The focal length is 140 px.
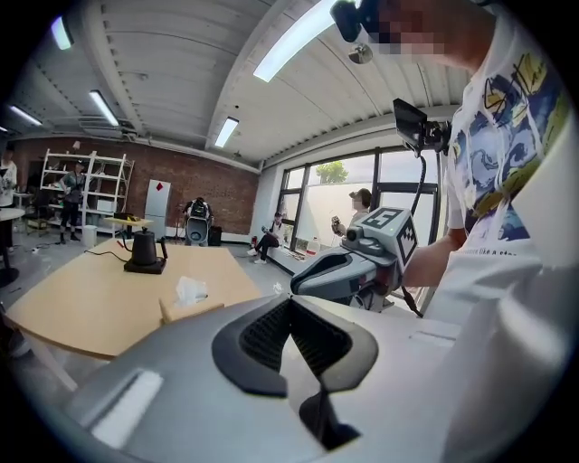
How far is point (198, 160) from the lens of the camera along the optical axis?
3.259m

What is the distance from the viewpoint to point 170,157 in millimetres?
2778

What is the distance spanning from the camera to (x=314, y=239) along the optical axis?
8.479 ft

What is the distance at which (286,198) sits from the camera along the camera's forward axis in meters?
3.748

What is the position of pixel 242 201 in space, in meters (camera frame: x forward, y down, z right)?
(4.264, -0.913, -1.488)

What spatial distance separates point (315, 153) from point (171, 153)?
380.0 centimetres

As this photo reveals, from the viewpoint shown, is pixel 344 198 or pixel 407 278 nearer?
pixel 407 278

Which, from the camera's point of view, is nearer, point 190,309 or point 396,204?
point 190,309

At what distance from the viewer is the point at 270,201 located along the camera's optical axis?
379.3cm

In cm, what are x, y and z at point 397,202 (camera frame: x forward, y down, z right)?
(166.4, -39.6, 158.6)

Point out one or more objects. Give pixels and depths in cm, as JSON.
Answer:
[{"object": "box", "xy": [187, 309], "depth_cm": 28.0}]

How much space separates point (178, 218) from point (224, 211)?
136.4 cm

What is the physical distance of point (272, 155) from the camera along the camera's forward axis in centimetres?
373.4

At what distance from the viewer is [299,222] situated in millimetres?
3240

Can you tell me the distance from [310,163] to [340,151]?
3.010 feet

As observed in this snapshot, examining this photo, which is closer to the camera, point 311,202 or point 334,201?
point 334,201

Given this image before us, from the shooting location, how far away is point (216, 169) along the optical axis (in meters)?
3.624

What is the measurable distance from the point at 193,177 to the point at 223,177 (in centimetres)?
87.5
